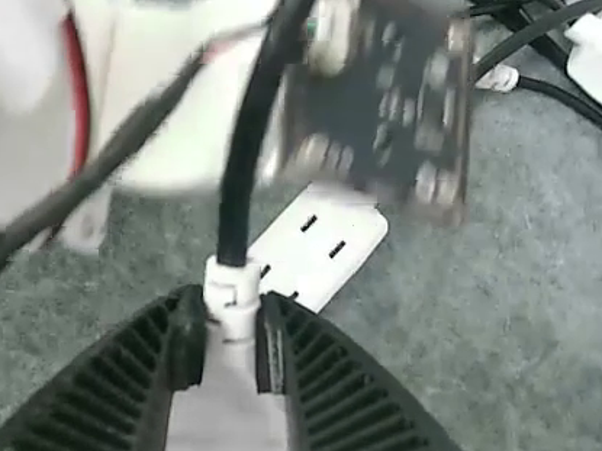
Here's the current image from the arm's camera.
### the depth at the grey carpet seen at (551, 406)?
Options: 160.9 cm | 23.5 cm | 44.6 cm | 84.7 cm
23.5 cm

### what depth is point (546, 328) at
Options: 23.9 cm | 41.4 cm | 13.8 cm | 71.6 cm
23.9 cm

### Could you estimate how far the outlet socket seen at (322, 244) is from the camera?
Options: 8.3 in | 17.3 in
8.3 in

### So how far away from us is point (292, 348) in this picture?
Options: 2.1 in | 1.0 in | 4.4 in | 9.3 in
4.4 in

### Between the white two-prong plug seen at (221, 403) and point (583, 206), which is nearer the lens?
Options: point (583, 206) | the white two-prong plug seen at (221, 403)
the white two-prong plug seen at (221, 403)

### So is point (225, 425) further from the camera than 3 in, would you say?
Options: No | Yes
Yes

